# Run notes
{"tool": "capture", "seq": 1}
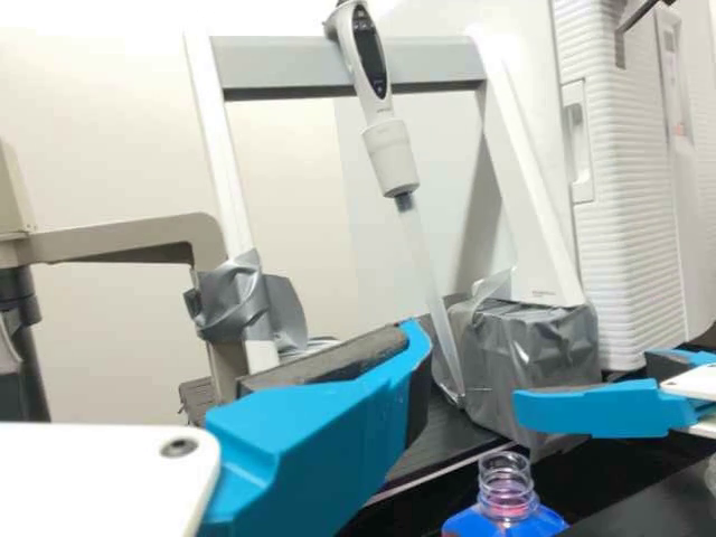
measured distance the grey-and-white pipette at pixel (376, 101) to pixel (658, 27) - 359mm
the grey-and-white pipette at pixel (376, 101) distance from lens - 418mm
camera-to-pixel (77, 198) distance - 683mm
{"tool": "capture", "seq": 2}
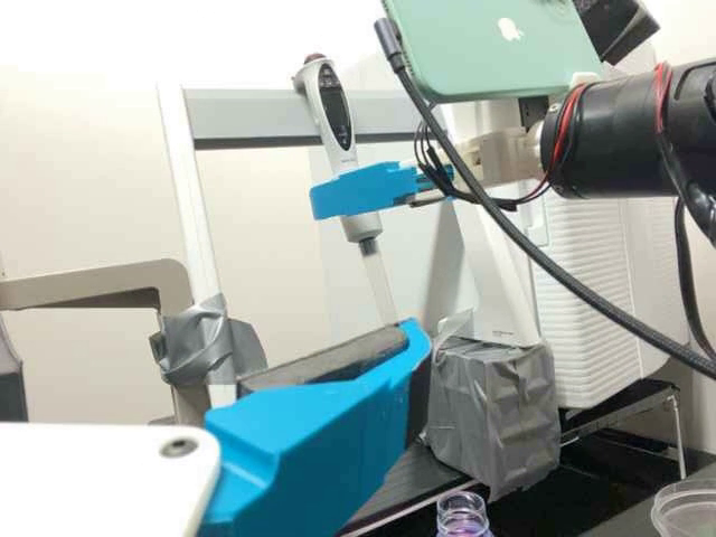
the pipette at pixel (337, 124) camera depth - 443mm
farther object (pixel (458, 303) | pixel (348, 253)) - pixel (348, 253)
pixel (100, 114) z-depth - 678mm
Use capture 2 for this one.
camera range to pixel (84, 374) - 681mm
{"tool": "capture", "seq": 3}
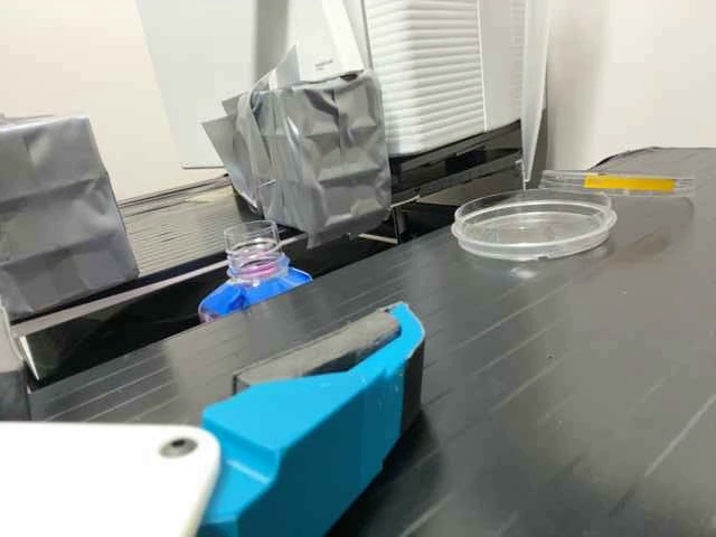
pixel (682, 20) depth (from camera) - 599mm
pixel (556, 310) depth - 218mm
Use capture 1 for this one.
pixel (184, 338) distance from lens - 880mm
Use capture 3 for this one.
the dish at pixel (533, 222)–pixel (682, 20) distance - 457mm
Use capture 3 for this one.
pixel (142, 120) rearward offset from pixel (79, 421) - 588mm
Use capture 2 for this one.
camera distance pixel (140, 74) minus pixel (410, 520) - 256mm
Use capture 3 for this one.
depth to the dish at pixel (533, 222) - 349mm
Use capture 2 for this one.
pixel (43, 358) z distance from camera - 659mm
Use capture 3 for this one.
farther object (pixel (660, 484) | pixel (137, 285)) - pixel (137, 285)
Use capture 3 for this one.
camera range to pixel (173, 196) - 827mm
